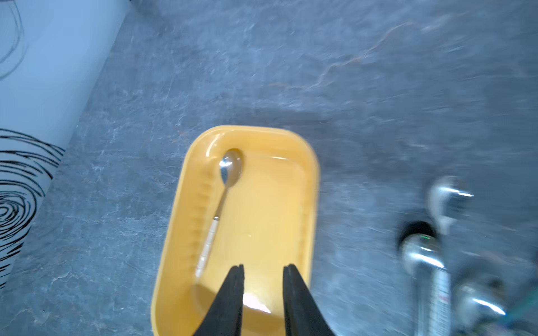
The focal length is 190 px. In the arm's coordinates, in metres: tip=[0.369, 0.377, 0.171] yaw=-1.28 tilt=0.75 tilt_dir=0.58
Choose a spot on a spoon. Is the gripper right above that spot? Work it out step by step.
Spoon: at (230, 165)
Where the gripper would land: (296, 240)
Offset right in the image: about -0.088 m
Offset up in the image: about 0.094 m
Image right, in the arm's axes = (cos(yaw), sin(yaw)) = (cos(-1.28), sin(-1.28)) = (0.287, -0.958)
Image up, in the arm's axes = (-sin(yaw), cos(yaw)) = (0.958, 0.287)
Move = offset right * image right + offset up * image up = -0.088 * (0.287, -0.958) + 0.094 * (0.958, 0.287) = (0.065, 0.111) m
Goal = tip + move = (0.369, 0.377) + (0.065, 0.111) = (0.434, 0.488) m
Length of the move = sqrt(0.065^2 + 0.111^2) = 0.129 m
Lined up (within 0.02 m)? 0.129 >= 0.02, so no
